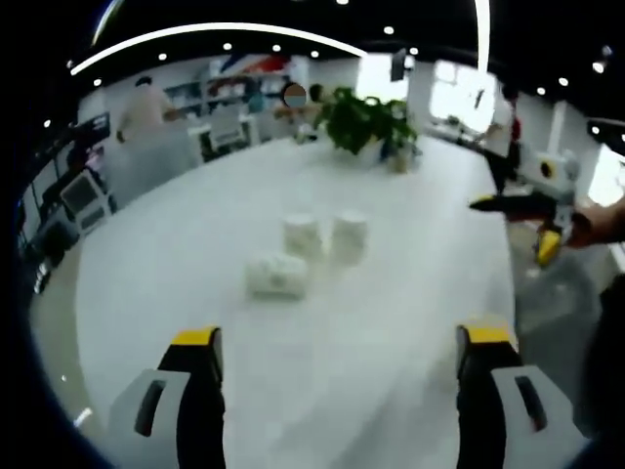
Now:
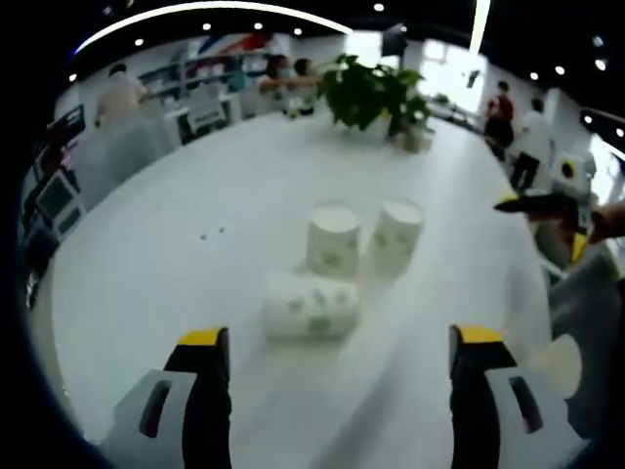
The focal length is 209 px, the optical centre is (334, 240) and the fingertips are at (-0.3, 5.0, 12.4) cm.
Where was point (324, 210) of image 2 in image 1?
[301, 214]
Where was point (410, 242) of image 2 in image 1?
[357, 237]
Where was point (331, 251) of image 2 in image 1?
[297, 239]
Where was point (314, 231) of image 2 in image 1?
[287, 225]
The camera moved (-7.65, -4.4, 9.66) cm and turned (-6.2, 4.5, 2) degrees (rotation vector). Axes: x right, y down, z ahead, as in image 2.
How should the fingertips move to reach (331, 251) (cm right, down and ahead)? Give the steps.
Same point in image 1: (297, 239)
Lens distortion: small
Corrected for the turn = (297, 239) rotated by (6.2, -4.5, -2) degrees = (279, 218)
Parallax in x = 279 - 331 = -52 px
Pixels from centre = 279 - 334 = -55 px
Depth = (focal length * move right - pixels from centre * move ahead) / parallax = (209 * (-7.65) - (-55) * 9.66) / (-52) = (-1598.85 - (-531.3)) / (-52) = -1067.55 / (-52) = 20.5 cm
Right of the camera = (x - centre x) * depth / focal length = (331 - 334) * 20.5 / 209 = -0.3 cm
Down from the camera = (y - centre y) * depth / focal length = (251 - 240) * 20.5 / 209 = 1.1 cm
From the fingertips = (right, down, depth) - fingertips = (-0.3, 1.1, 20.5) - (-0.3, 5.0, 12.4) = (0.0, -3.9, 8.1) cm
Would closing now pinch that exact spot? no
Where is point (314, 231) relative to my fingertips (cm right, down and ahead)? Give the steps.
Same point in image 1: (287, 225)
Lens distortion: small
Corrected for the turn = (287, 225) rotated by (6.2, -4.5, -2) degrees = (268, 203)
Parallax in x = 268 - 314 = -46 px
Pixels from centre = 268 - 334 = -66 px
Depth = (focal length * move right - pixels from centre * move ahead) / parallax = (209 * (-7.65) - (-66) * 9.66) / (-46) = (-1598.85 - (-637.56)) / (-46) = -961.29 / (-46) = 20.9 cm
Right of the camera = (x - centre x) * depth / focal length = (314 - 334) * 20.9 / 209 = -2.0 cm
Down from the camera = (y - centre y) * depth / focal length = (231 - 240) * 20.9 / 209 = -0.9 cm
From the fingertips = (right, down, depth) - fingertips = (-2.0, -0.9, 20.9) - (-0.3, 5.0, 12.4) = (-1.7, -5.9, 8.5) cm
Would closing now pinch that exact spot? no
